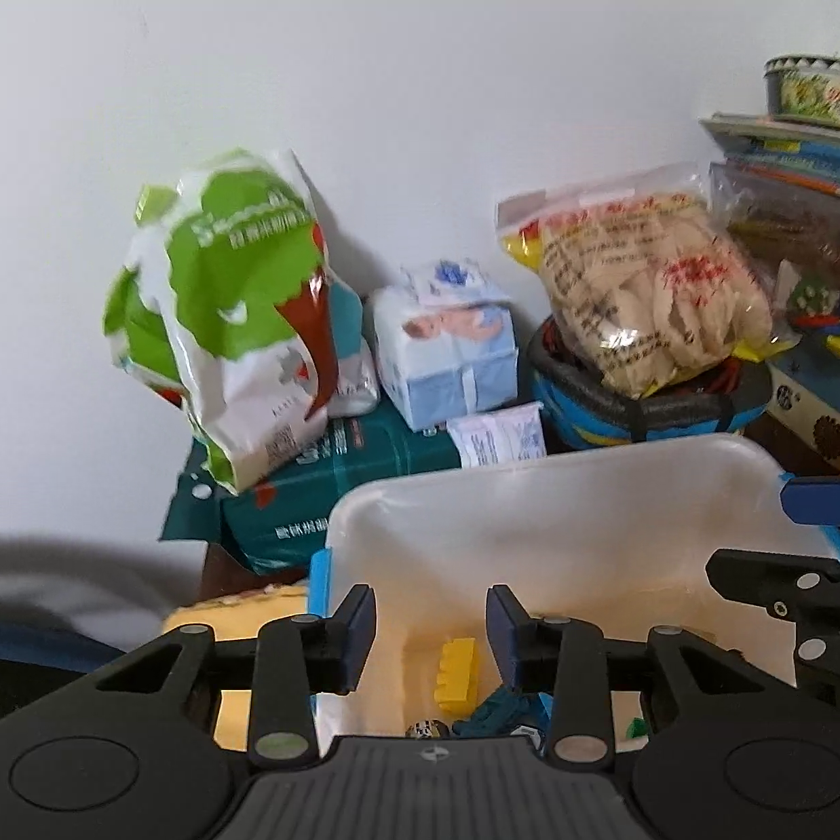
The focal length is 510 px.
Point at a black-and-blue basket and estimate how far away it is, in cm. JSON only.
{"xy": [634, 414], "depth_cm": 40.7}
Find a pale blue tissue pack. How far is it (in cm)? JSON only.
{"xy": [447, 346], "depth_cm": 38.9}
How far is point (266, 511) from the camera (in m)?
0.410
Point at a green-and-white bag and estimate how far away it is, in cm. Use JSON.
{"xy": [234, 305], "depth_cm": 35.3}
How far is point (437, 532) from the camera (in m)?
0.304
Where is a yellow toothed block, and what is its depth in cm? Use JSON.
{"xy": [457, 668], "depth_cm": 31.3}
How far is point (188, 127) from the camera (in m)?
0.361
